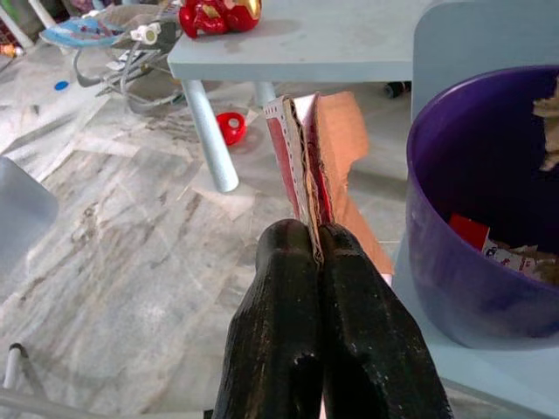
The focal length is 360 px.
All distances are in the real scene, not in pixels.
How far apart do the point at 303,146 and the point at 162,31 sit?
4.948 feet

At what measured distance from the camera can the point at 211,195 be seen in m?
1.130

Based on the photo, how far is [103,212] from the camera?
3.840 feet

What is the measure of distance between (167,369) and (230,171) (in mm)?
560

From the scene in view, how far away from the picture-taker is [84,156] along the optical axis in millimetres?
1361

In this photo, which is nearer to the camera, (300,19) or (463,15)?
(463,15)

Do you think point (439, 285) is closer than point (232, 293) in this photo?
Yes

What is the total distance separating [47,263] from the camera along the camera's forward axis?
42.64 inches

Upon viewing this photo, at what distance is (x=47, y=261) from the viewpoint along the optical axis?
3.569ft

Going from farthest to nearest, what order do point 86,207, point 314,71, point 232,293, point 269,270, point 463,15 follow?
point 86,207
point 232,293
point 314,71
point 463,15
point 269,270

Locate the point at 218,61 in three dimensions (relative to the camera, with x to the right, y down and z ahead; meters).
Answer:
(-0.138, -0.322, 0.766)

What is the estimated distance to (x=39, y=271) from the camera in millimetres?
1070

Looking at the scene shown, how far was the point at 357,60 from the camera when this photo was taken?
0.674m

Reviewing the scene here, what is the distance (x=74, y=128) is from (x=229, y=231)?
0.931 meters

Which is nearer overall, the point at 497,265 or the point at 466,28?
the point at 497,265

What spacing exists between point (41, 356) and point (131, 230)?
0.399m

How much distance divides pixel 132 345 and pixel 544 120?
0.946 m

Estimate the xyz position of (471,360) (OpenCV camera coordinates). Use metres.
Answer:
(0.269, 0.214, 0.503)

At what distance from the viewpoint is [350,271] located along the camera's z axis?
7.0cm

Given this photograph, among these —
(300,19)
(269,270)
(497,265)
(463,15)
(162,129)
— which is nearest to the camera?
(269,270)

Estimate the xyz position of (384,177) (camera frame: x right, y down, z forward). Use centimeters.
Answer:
(30.9, -9.7, 106.7)

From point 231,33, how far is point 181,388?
0.830m

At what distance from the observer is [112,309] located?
95.7cm
